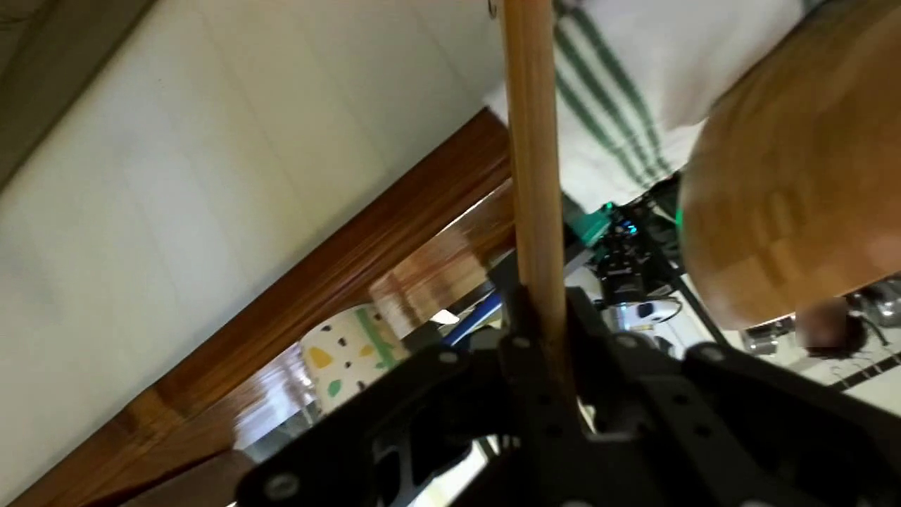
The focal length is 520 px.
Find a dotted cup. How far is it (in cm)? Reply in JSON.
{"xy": [345, 352], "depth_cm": 33.4}
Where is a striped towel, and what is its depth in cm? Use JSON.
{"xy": [619, 106], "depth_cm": 26.7}
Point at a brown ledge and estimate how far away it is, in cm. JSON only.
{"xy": [337, 267], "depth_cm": 31.4}
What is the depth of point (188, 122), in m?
0.500
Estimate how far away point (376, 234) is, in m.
0.301
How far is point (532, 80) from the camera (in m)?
0.131
